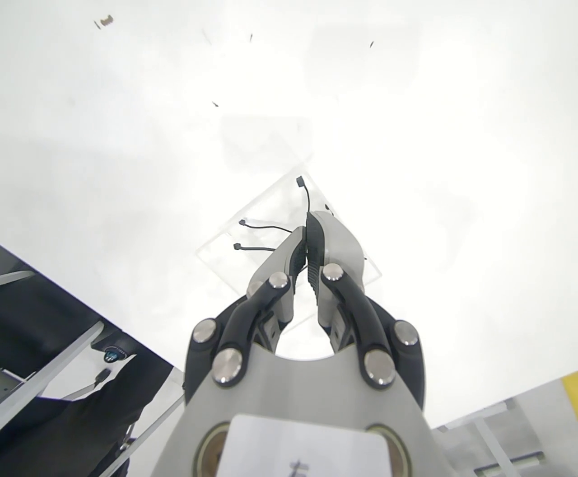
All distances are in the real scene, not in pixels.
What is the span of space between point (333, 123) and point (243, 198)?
8.9 centimetres

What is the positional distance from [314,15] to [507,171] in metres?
0.174

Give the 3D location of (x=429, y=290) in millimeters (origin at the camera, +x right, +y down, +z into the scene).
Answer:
(117, 64, 192)

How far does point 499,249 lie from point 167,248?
0.293 meters

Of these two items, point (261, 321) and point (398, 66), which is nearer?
point (261, 321)

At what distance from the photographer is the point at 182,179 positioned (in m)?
0.158

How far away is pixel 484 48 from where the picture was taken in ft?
0.418

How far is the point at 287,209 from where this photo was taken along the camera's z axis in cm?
16.6

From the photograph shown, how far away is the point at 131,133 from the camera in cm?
14.7

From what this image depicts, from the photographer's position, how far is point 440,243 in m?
0.175

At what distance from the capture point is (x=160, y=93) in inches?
5.44

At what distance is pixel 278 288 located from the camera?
0.270 feet

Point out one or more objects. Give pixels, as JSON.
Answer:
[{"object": "clear tray", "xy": [235, 240]}, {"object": "zip tie", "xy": [306, 194]}]

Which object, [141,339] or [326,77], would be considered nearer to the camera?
[326,77]

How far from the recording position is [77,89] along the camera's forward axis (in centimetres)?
13.7

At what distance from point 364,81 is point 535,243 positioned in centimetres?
19.8

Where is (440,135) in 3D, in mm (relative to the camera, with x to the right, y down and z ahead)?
(97, -63, 145)

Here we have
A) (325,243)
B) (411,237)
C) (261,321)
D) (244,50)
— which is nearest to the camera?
(261,321)
